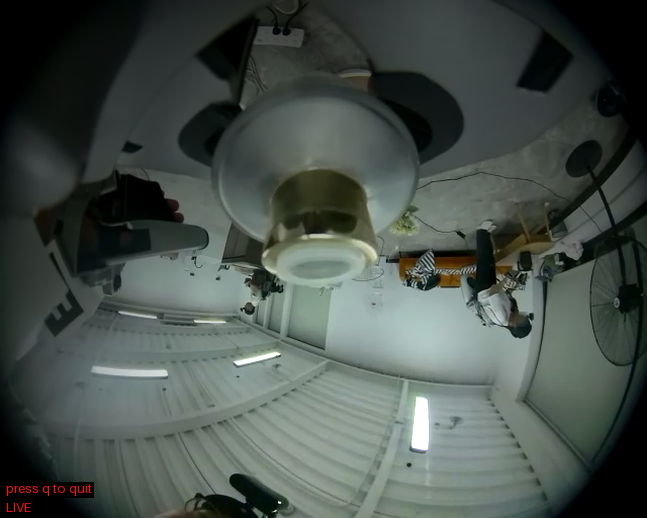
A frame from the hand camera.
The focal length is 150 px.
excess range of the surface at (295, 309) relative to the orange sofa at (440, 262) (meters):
2.4
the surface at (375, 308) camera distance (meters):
3.1
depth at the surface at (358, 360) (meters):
3.2
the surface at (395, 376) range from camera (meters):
2.6
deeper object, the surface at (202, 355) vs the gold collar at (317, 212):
surface at (202, 355)
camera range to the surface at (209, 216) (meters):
2.1
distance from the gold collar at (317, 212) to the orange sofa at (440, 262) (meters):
3.1
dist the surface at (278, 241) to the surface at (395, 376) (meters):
4.0
